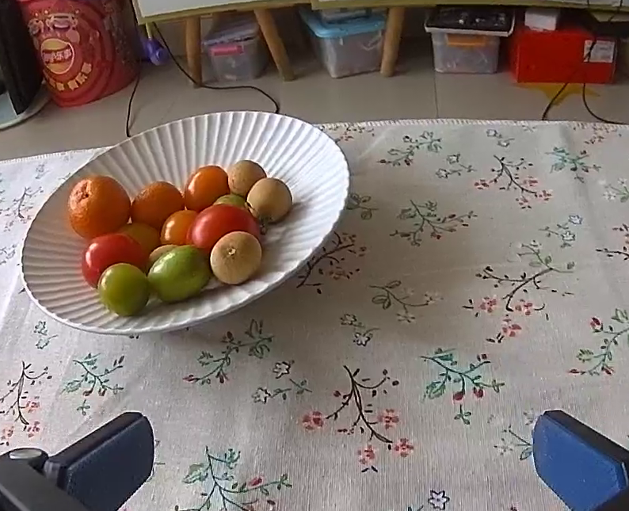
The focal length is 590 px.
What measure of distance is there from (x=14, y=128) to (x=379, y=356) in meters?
1.378

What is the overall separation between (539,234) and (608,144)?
12.6cm

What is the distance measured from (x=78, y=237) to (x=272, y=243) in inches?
5.21

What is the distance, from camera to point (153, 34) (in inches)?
49.73

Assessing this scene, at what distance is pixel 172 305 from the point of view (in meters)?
0.299

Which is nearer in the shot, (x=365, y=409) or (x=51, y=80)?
(x=365, y=409)

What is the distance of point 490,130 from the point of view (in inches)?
16.92

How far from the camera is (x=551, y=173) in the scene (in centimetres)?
38.8

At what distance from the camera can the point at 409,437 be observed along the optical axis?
0.257 m

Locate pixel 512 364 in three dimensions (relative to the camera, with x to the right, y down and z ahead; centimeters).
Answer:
(9.7, 5.3, 27.6)

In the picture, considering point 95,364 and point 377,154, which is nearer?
point 95,364

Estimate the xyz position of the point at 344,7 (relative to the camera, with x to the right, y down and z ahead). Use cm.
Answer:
(5.6, -50.4, 112.5)

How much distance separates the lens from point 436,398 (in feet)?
0.884

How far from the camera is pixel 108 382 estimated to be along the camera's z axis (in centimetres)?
30.4

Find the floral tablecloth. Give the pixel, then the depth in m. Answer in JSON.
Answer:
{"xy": [585, 279], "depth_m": 0.312}

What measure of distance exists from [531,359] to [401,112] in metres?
0.908

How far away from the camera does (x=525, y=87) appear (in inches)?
45.21

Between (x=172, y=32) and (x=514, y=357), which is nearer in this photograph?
(x=514, y=357)

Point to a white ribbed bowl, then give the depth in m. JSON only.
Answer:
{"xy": [301, 169], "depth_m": 0.370}
